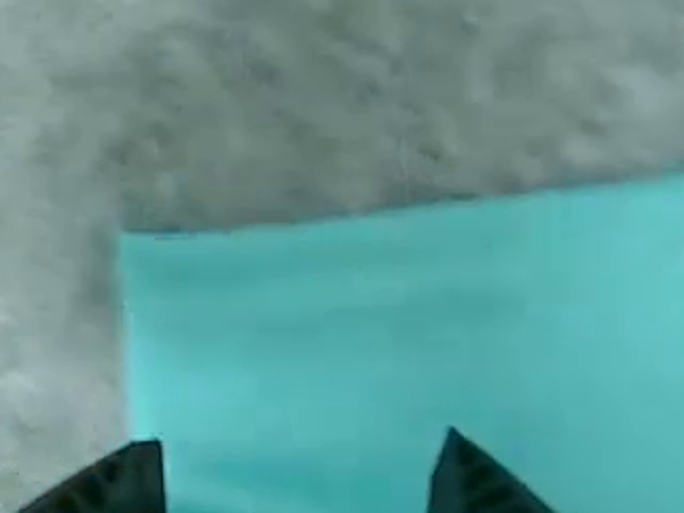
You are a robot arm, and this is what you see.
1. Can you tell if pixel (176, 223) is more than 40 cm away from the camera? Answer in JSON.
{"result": false}
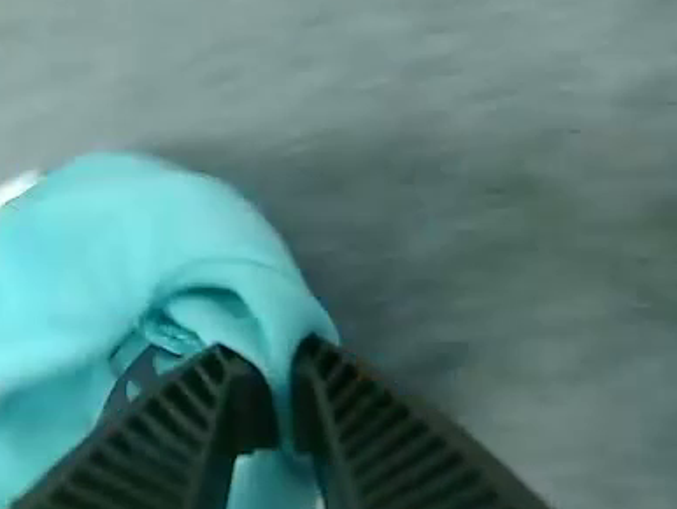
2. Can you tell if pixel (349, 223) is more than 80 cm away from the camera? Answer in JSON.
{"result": false}
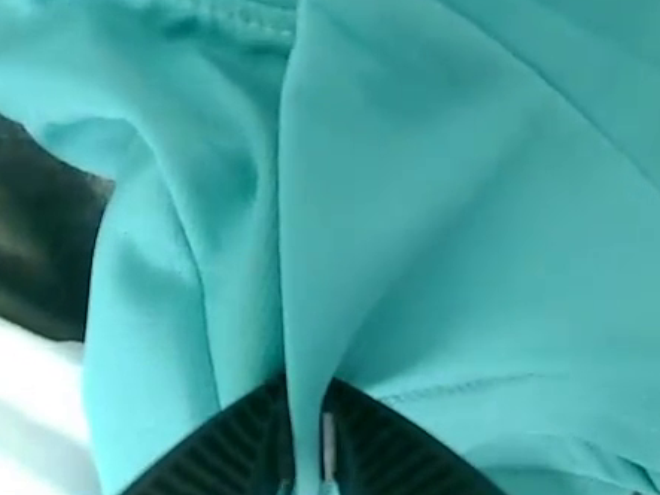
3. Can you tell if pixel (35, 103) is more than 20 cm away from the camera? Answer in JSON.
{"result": false}
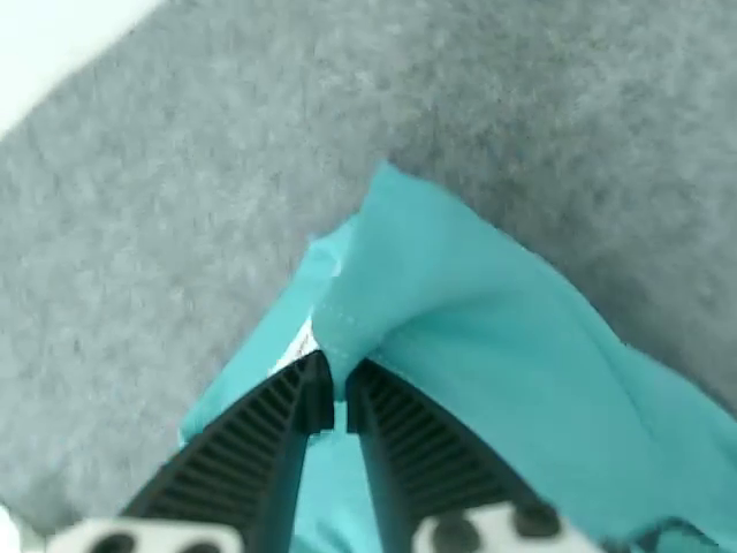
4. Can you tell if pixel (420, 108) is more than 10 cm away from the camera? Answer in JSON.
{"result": true}
